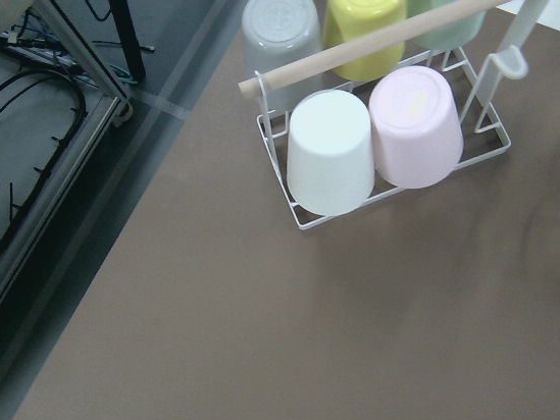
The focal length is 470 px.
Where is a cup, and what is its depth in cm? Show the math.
Position in the image: (416, 127)
Edges: (408, 68), (423, 187)
Size in pixels = √((423 − 408)² + (187 − 68)²) = 120 px
Real size ≈ 9.1 cm
Depth = focal length × real size ÷ size in pixels = 470 × 9.1 ÷ 120 = 35.6 cm
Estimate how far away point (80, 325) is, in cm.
47.5
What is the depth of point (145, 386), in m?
0.458
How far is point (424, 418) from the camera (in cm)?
43.4
